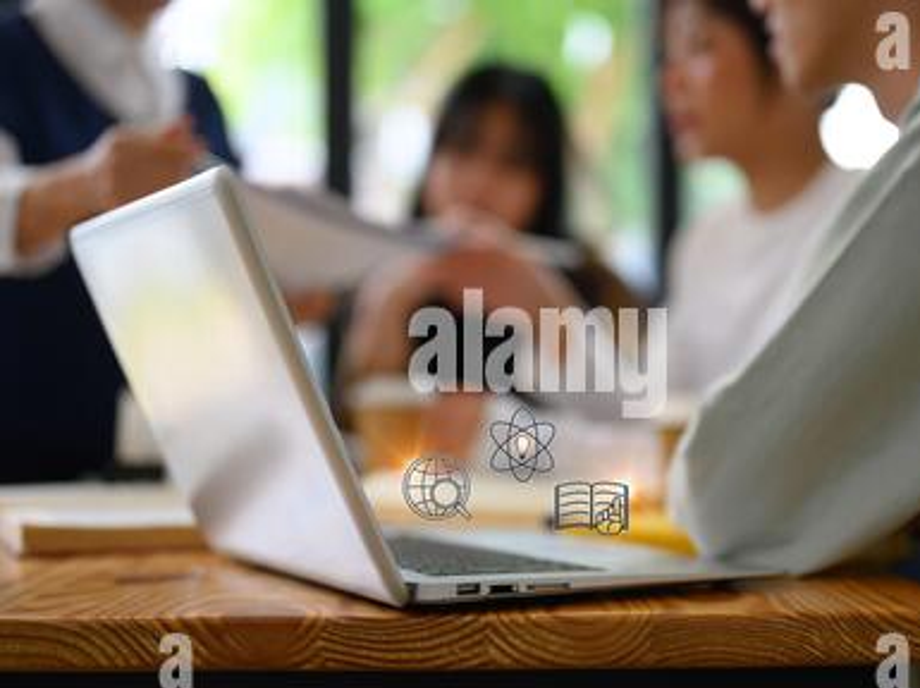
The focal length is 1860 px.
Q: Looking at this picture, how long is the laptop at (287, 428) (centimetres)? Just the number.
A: 32.1
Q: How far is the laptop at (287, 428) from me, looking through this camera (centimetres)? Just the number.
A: 96.3
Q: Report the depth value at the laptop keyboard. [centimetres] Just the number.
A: 104.7
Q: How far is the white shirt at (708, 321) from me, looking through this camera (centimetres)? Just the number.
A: 190.3
